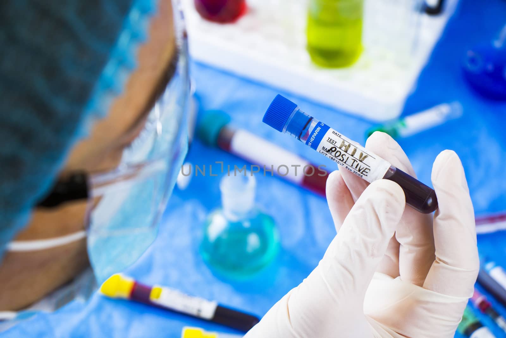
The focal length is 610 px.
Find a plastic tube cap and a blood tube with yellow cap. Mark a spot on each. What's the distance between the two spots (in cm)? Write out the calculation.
Plastic tube cap: pixel (279, 112), depth: about 26.4 cm
Blood tube with yellow cap: pixel (177, 302), depth: about 32.5 cm
Gap across the image: about 10.8 cm
Depth gap = 32.5 - 26.4 = 6.1 cm
Total distance = sqrt(gap across the image^2 + depth gap^2) = sqrt(10.8^2 + 6.1^2) = 12.4 cm
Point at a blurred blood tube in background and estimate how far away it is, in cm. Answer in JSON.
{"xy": [260, 152], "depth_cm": 38.5}
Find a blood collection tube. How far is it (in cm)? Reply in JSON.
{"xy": [346, 152], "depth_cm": 26.0}
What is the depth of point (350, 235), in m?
0.261
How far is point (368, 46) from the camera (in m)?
0.436
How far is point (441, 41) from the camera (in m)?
0.461
